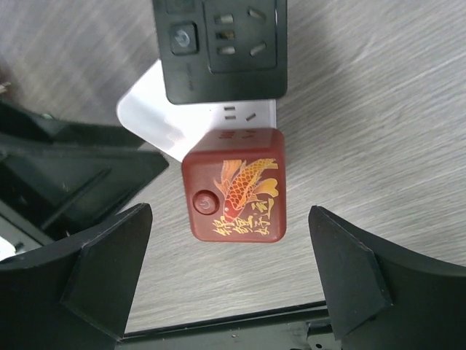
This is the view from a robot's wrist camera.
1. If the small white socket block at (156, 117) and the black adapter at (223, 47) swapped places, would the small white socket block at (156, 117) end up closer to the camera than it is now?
Yes.
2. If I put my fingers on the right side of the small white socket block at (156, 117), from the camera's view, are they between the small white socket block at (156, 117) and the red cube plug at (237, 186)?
Yes.
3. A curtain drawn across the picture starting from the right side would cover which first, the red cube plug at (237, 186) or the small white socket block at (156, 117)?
The red cube plug.
